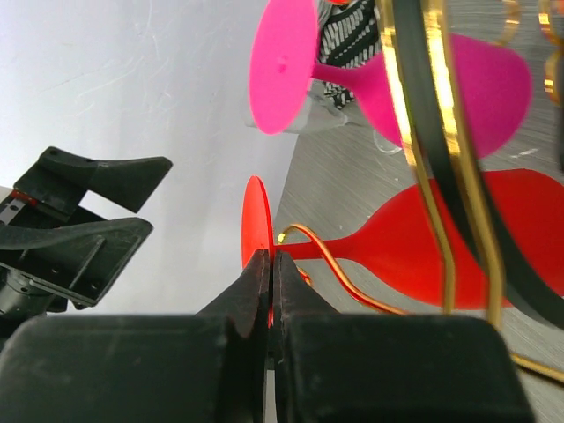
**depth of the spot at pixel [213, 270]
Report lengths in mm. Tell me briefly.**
About 880mm.

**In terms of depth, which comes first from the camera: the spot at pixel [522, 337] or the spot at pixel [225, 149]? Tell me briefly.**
The spot at pixel [522, 337], it seems.

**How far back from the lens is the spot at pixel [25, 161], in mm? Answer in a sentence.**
The camera is 596mm from the spot at pixel [25, 161].

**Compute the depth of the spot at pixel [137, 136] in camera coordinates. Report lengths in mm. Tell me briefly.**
About 648mm from the camera.

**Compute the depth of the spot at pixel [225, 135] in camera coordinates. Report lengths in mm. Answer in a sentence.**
Its depth is about 714mm.

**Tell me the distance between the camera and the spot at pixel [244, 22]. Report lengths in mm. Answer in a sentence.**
The depth is 623mm.

